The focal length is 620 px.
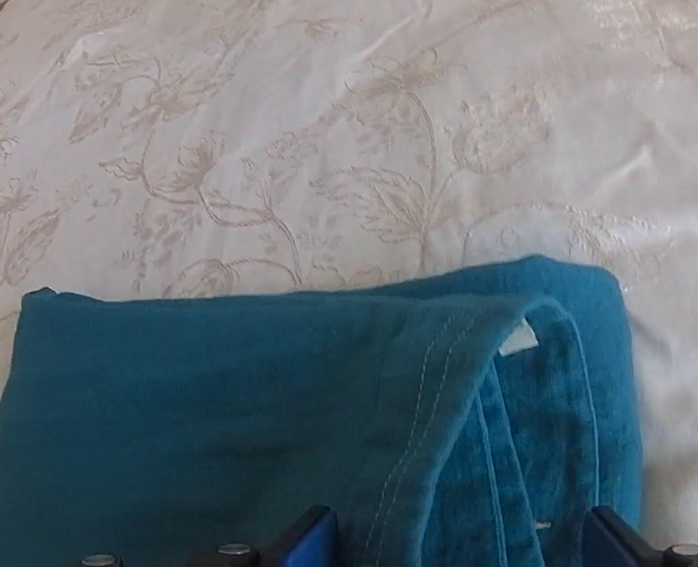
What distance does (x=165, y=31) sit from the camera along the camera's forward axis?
529 millimetres

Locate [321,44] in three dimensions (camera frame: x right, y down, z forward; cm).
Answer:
(-2.3, -16.1, 40.2)

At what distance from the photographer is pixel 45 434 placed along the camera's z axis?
0.24 meters

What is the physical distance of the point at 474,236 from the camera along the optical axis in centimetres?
26.6

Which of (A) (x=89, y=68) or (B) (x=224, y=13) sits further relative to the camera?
(A) (x=89, y=68)

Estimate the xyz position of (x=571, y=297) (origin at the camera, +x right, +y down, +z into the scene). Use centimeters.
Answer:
(7.8, 0.4, 21.1)

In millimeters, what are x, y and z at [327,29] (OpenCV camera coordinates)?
(-20, -177, 412)

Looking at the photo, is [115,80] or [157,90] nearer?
[157,90]

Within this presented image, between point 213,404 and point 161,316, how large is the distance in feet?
0.16

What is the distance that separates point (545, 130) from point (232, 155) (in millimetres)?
182

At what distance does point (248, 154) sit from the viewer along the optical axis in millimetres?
363

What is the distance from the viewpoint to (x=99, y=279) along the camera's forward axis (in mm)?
361

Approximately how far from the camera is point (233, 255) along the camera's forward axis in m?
0.32

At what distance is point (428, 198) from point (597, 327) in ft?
0.37

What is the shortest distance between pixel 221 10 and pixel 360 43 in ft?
0.62

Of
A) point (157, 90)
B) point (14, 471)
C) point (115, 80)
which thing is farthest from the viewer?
point (115, 80)

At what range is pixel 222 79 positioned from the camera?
427 millimetres

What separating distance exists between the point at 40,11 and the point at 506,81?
0.80 meters

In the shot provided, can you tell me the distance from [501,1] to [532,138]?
0.450 feet

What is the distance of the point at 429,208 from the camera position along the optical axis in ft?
0.94

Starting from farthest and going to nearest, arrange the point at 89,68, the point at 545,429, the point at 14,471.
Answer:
the point at 89,68, the point at 14,471, the point at 545,429

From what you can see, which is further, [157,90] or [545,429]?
[157,90]

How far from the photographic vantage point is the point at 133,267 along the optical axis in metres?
0.35
